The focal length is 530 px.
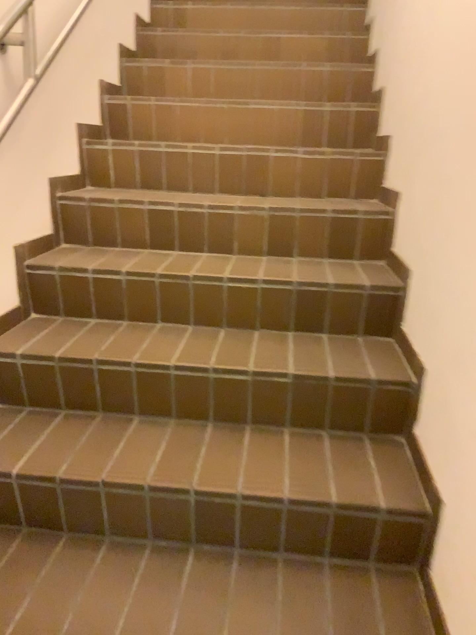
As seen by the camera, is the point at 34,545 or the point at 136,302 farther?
the point at 136,302

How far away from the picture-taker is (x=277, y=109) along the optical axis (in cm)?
231

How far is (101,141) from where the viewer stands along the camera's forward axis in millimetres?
2090

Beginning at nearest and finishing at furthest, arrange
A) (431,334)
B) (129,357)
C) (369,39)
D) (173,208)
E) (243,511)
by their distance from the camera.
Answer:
(243,511) < (431,334) < (129,357) < (173,208) < (369,39)

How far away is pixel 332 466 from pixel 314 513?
164 millimetres

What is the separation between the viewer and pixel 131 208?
1.85 m

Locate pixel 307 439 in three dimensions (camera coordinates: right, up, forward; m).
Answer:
(0.19, -0.35, 1.43)

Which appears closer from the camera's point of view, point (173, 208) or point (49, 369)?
point (49, 369)

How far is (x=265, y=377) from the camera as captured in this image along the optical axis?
4.55 ft

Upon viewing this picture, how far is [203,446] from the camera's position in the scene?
1369mm

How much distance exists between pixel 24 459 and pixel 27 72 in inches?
43.3

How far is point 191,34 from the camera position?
2.65 m

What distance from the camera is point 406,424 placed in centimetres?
141

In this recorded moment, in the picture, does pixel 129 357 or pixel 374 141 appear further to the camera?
pixel 374 141

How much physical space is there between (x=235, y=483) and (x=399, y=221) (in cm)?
104

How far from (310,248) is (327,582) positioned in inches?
41.3

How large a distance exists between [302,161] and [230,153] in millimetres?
277

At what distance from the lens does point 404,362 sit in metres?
1.48

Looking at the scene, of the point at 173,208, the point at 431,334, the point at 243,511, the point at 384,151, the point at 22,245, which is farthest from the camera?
the point at 384,151

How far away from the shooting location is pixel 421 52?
1681mm

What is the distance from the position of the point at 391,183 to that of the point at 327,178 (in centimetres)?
25

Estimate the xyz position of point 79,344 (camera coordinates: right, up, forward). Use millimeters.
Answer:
(-450, -98, 1516)

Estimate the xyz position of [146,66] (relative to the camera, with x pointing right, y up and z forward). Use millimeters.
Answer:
(-432, 1158, 2525)
